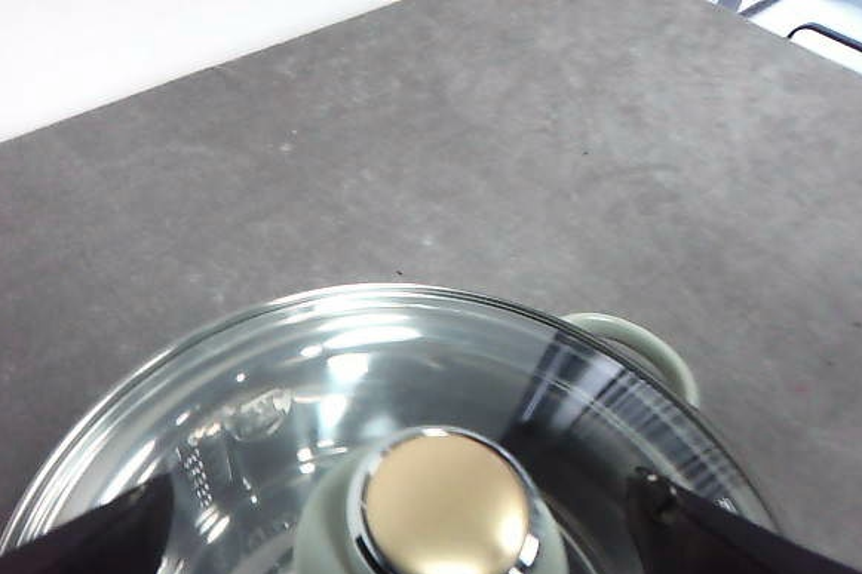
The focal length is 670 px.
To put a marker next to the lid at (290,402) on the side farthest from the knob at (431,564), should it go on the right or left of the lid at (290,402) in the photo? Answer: left
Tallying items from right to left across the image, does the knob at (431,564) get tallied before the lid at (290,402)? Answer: yes
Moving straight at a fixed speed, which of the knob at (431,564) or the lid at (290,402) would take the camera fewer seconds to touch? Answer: the knob
